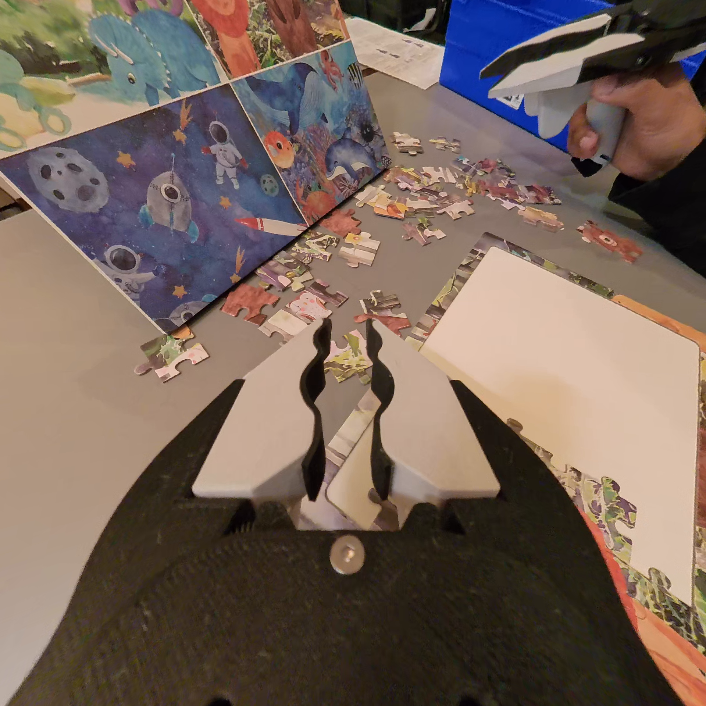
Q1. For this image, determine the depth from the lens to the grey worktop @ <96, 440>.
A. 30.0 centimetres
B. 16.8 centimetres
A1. B

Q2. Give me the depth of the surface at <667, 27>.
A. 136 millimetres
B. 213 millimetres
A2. B

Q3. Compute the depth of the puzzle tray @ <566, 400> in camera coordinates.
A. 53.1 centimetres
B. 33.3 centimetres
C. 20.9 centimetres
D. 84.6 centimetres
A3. C

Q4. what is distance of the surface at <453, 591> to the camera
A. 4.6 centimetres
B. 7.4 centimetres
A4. A

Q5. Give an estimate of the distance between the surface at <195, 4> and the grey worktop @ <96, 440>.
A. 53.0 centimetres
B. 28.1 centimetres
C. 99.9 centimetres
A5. B

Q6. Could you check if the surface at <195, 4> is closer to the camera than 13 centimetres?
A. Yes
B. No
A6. B

